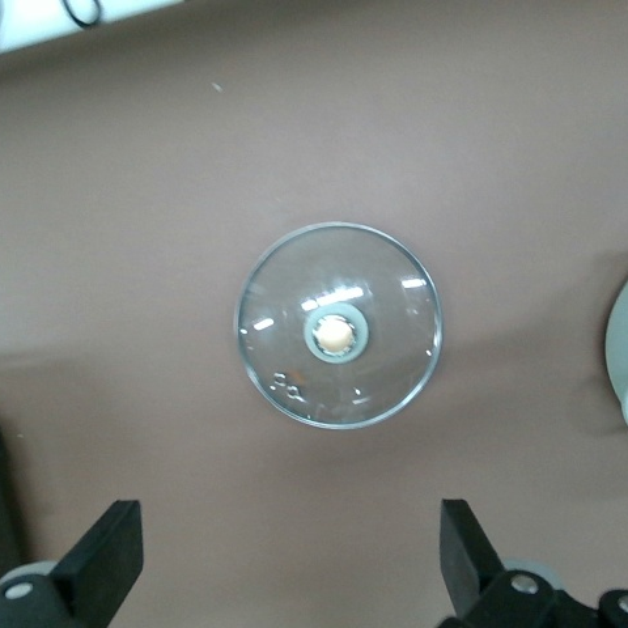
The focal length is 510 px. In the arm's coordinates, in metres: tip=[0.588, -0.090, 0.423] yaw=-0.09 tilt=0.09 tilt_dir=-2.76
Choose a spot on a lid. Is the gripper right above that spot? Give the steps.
Lid: at (339, 325)
Spot straight below the gripper: (343, 328)
Error right in the image: about -0.004 m
Error up in the image: about 0.005 m
Image right, in the arm's axes = (cos(yaw), sin(yaw)) = (cos(-0.09), sin(-0.09)) = (0.996, -0.090)
Image up, in the arm's axes = (-sin(yaw), cos(yaw)) = (0.090, 0.996)
Move = error right * image right + error up * image up = -0.004 * (0.996, -0.090) + 0.005 * (0.090, 0.996) = (-0.004, 0.005) m
Goal = tip + move = (0.588, -0.090) + (-0.004, 0.005) = (0.584, -0.085) m
Length of the move = sqrt((-0.004)^2 + 0.005^2) = 0.006 m
Lined up (within 0.02 m)? 0.006 < 0.02, so yes
